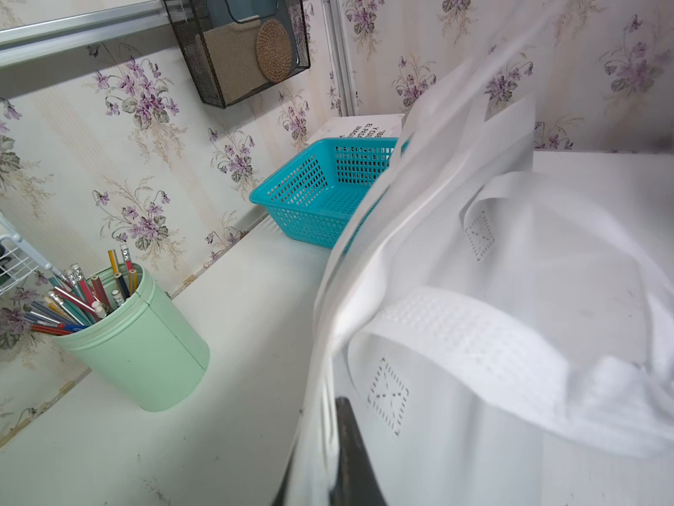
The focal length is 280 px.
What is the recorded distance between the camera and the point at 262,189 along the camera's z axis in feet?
1.784

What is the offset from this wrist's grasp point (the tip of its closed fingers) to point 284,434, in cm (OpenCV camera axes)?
(-5.7, 14.0, 22.3)

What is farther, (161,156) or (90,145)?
(161,156)

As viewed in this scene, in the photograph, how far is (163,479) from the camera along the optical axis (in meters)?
0.310

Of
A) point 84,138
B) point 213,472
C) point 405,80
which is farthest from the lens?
point 405,80

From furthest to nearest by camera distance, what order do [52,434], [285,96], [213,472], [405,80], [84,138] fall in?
[405,80], [285,96], [84,138], [52,434], [213,472]

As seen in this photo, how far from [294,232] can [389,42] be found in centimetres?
57.4

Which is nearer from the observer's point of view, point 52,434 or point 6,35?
point 6,35

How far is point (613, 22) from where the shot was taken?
53.9cm

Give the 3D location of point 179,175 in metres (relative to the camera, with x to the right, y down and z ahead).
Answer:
(-0.307, -0.142, 0.543)

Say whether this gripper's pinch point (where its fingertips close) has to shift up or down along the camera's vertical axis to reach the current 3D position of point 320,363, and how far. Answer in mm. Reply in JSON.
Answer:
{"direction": "up", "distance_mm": 22}

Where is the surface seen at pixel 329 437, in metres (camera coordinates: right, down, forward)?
(-0.002, 0.044, 0.073)

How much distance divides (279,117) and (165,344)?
57.4 centimetres

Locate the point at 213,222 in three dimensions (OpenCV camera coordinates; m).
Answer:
(-0.271, -0.063, 0.617)

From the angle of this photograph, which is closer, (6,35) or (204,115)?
(6,35)

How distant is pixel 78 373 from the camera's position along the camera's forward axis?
1.525 feet

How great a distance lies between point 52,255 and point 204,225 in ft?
0.790

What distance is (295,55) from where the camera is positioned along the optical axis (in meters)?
0.603

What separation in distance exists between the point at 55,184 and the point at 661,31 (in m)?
1.042

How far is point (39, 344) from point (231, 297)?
0.281 meters

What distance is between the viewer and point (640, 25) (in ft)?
1.723

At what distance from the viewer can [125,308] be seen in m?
0.291

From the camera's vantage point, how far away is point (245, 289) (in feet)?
1.656

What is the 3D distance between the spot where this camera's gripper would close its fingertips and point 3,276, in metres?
0.345

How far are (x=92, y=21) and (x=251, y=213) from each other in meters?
0.397

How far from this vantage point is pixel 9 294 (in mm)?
389

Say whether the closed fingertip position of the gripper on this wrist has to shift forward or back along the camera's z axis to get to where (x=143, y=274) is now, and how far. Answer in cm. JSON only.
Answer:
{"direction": "forward", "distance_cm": 22.7}
